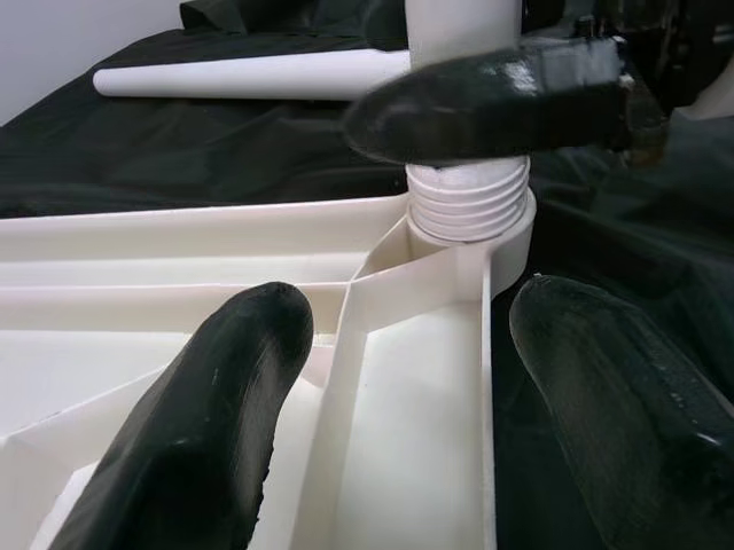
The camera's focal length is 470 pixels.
line length point column 695, row 72 to point column 712, row 368 (cm) = 11
point column 600, row 211 distance from viewpoint (cm) = 24
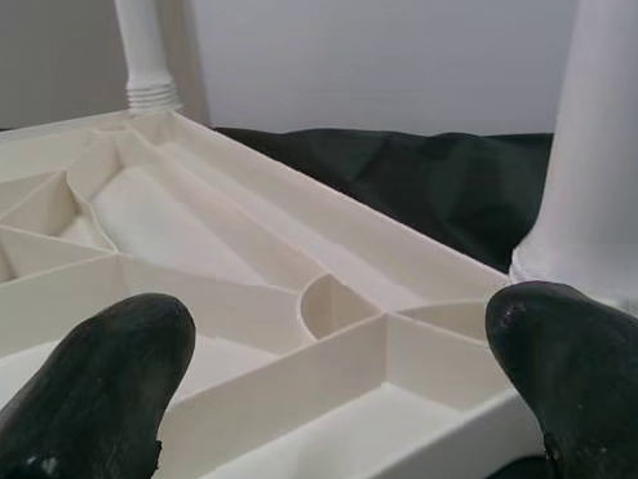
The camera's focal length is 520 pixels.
line length point column 122, row 309 to point column 229, row 394 (cm) = 9
point column 289, row 354 distance from viewpoint (cm) = 17
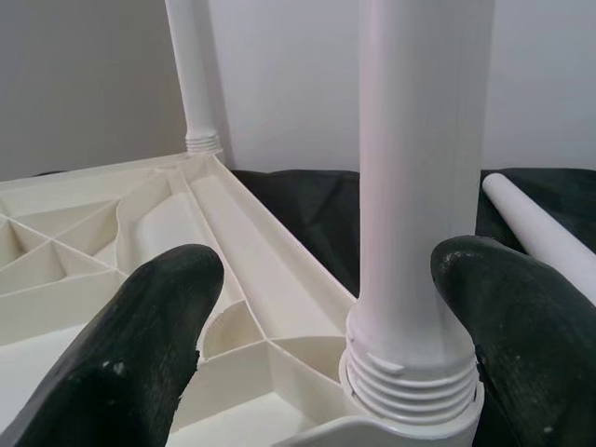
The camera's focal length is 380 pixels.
line length point column 334, row 195 to point column 523, row 167 (cm) = 24
point column 544, row 413 distance from viewpoint (cm) = 6
